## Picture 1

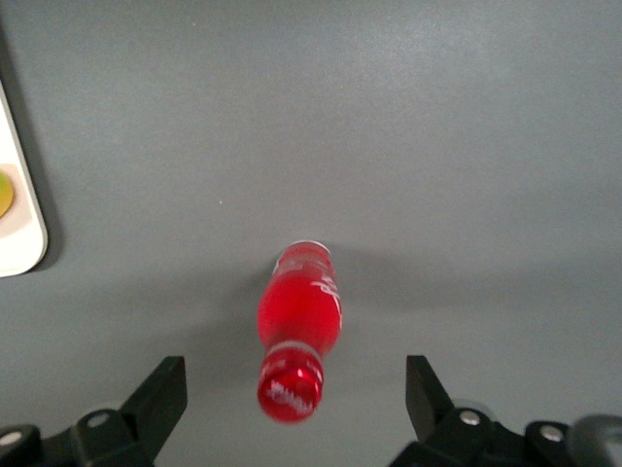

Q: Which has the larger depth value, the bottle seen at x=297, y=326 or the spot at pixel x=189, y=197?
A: The spot at pixel x=189, y=197.
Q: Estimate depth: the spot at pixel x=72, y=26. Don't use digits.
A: Two hundred eighty-nine millimetres.
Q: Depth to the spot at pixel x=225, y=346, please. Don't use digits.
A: Three hundred forty-one millimetres.
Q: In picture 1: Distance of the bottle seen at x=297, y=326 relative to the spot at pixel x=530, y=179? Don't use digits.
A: Two hundred fifty-four millimetres.
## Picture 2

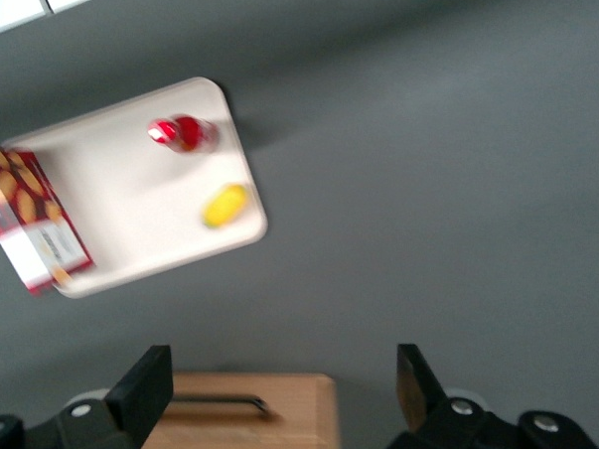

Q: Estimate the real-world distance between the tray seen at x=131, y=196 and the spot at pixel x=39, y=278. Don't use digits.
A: One hundred seventy-three millimetres.
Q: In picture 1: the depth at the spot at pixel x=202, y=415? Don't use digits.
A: Three hundred fifty-three millimetres.
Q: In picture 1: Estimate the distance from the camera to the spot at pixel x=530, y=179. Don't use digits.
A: Three hundred nineteen millimetres.
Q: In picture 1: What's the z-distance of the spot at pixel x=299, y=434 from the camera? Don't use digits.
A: Three hundred fifty-nine millimetres.
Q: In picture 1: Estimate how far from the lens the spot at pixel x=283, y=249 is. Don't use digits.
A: Three hundred twenty-five millimetres.
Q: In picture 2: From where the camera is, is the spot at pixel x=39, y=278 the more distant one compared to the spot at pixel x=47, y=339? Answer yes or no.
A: No.
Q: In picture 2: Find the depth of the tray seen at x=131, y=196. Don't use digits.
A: Six hundred fifteen millimetres.
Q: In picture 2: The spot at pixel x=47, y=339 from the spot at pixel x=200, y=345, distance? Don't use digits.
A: Two hundred sixty-three millimetres.
